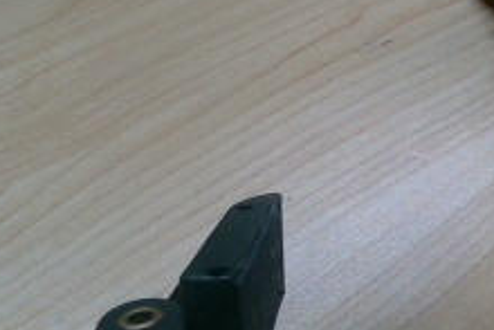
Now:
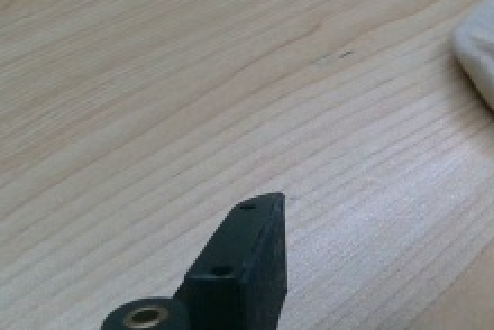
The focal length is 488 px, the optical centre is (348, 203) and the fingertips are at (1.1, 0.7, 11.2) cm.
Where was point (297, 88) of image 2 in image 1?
[341, 74]
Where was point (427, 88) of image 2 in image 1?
[464, 72]
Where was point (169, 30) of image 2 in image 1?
[221, 23]
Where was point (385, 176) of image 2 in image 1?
[428, 151]
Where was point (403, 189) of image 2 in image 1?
[445, 163]
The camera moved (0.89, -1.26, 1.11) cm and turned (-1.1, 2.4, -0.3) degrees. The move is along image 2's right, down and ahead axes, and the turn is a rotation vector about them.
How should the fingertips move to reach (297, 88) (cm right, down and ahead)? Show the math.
In image 1: (341, 74)
Lens distortion: small
Corrected for the turn = (341, 74) rotated by (1.1, -2.4, 0.3) degrees = (321, 64)
Shift in x = 321 − 297 = 24 px
Pixels from centre = 321 − 348 = -27 px
Depth = (focal length × move right − pixels from centre × move ahead) / shift = (488 × 0.89 − (-27) × 1.11) / 24 = (434.32 − (-29.97)) / 24 = 464.29 / 24 = 19.3 cm
Right of the camera = (x − centre x) × depth / focal length = (297 − 348) × 19.3 / 488 = -2.0 cm
Down from the camera = (y − centre y) × depth / focal length = (88 − 203) × 19.3 / 488 = -4.5 cm
From the fingertips = (right, down, depth) − fingertips = (-2.0, -4.5, 19.3) − (1.1, 0.7, 11.2) = (-3.1, -5.2, 8.1) cm
Is that point where the fingertips would close? no
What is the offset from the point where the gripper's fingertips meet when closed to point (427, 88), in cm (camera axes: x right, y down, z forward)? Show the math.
In image 1: (464, 72)
Lens distortion: small
Corrected for the turn = (464, 72) rotated by (1.1, -2.4, 0.3) degrees = (444, 64)
Shift in y = 64 − 88 = -24 px
Pixels from centre = 64 − 203 = -139 px
Depth = (focal length × move down − pixels from centre × move ahead) / shift = (488 × (-1.26) − (-139) × 1.11) / (-24) = (-614.88 − (-154.29)) / (-24) = -460.59 / (-24) = 19.2 cm
Right of the camera = (x − centre x) × depth / focal length = (427 − 348) × 19.2 / 488 = 3.1 cm
Down from the camera = (y − centre y) × depth / focal length = (88 − 203) × 19.2 / 488 = -4.5 cm
From the fingertips = (right, down, depth) − fingertips = (3.1, -4.5, 19.2) − (1.1, 0.7, 11.2) = (2.0, -5.2, 8.0) cm
Is that point where the fingertips would close? no
